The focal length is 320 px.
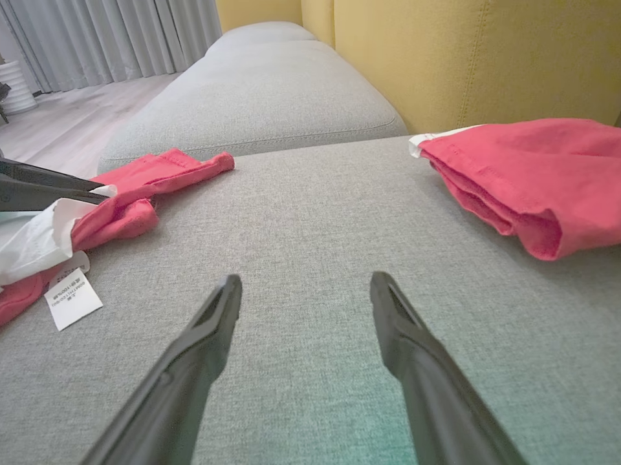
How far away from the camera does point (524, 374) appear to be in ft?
0.44

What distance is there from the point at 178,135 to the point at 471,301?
1.679 feet

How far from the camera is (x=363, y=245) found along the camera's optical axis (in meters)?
0.20

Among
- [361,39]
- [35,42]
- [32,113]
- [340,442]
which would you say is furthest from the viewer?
[35,42]

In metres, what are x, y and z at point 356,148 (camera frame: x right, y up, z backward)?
(0.050, 0.090, -0.354)

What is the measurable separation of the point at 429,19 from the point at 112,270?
0.59 meters

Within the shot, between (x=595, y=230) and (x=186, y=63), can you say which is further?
(x=186, y=63)

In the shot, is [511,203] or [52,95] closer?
[511,203]

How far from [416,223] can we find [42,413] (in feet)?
0.75

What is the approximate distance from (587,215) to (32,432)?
0.28 m

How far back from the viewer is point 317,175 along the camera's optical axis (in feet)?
0.96

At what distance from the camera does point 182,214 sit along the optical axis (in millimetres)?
247

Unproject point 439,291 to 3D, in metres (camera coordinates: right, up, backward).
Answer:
(0.069, -0.032, -0.171)

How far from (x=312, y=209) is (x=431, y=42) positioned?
458 millimetres

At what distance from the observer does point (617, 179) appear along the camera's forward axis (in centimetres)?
18.2

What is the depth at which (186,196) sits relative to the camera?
27.1 cm

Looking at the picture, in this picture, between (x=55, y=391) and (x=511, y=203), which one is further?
(x=511, y=203)

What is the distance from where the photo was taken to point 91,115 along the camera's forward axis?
7.111 feet

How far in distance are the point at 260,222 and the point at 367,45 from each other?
2.738 feet

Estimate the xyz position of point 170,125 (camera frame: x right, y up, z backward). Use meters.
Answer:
(-0.240, 0.183, -0.553)

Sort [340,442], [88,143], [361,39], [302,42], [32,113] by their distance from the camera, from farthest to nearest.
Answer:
[32,113] → [88,143] → [302,42] → [361,39] → [340,442]

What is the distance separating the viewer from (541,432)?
0.12 meters

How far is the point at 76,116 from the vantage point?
2182 mm
